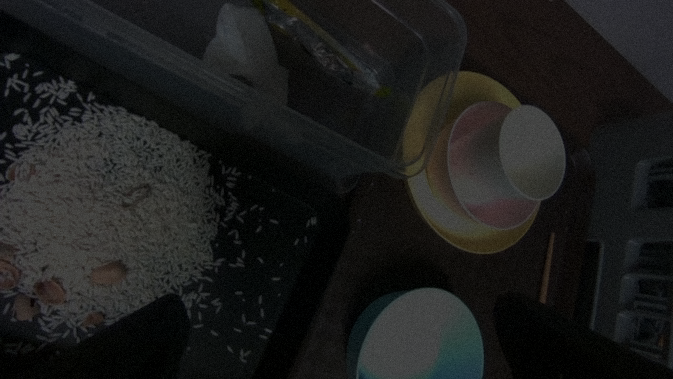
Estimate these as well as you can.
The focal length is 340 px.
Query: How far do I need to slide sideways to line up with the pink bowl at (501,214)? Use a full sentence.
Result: Measured left/right from the fingertips, the pink bowl at (501,214) sits 0.150 m to the right.
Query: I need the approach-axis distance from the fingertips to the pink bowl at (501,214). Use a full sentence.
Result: The remaining forward travel before the fingers are even with the pink bowl at (501,214) is 0.200 m.
